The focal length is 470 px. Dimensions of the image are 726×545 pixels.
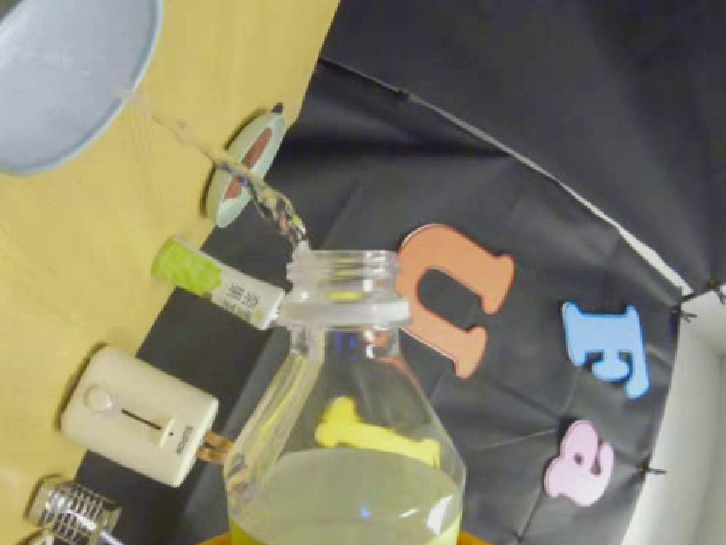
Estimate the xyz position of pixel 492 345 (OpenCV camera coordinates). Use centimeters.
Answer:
(29.3, 18.1, 101.4)

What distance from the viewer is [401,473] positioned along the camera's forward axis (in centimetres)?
9.5

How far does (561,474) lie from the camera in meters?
0.98

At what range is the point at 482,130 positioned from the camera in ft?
3.53

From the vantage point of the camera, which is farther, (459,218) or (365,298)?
(459,218)

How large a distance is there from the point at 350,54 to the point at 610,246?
0.92 metres

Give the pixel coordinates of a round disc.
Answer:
[257,157]

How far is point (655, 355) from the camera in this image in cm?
124.3

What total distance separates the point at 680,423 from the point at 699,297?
0.52 metres

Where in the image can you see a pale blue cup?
(19, 61)

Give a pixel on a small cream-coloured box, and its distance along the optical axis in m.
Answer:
(138, 414), 0.448 m

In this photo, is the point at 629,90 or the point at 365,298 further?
the point at 629,90

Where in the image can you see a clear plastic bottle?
[344, 510]

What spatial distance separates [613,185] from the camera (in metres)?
1.09

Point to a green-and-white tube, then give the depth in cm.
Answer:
[217,284], 54.0 cm

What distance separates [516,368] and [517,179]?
53.9 centimetres

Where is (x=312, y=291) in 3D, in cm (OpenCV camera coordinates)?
(-1.2, 0.5, 11.1)

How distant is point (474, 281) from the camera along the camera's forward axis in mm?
1028

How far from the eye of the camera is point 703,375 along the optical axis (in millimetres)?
1446

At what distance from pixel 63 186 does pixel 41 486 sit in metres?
0.46

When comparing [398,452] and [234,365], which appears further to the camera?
[234,365]

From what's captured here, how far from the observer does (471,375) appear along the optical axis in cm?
97.2
